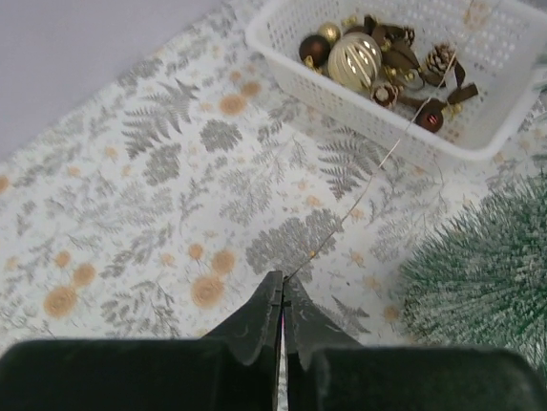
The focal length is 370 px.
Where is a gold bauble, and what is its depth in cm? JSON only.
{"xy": [354, 61], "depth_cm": 49.7}
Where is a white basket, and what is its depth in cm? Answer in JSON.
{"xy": [498, 53], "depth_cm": 52.9}
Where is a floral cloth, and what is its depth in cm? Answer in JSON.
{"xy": [137, 222], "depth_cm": 49.2}
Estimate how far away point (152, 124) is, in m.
0.555
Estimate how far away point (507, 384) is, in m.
0.032
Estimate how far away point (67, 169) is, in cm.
52.9
